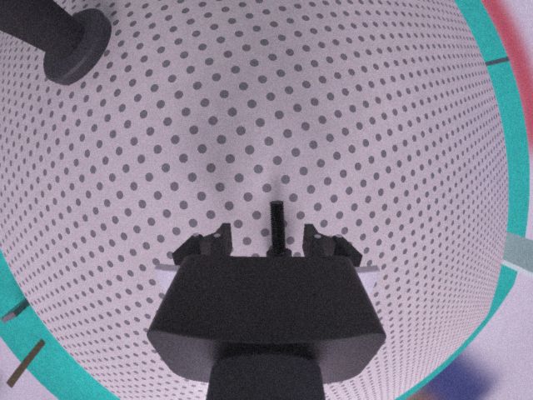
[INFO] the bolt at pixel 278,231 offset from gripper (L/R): 9 millimetres to the right
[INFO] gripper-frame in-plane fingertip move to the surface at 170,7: 98 millimetres to the left / 217 millimetres up
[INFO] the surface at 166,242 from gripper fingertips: 94 millimetres
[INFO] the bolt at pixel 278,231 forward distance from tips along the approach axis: 8 millimetres
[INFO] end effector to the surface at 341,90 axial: 60 millimetres
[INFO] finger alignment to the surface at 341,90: 70 millimetres to the right / 119 millimetres up
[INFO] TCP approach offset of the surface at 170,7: 54 millimetres
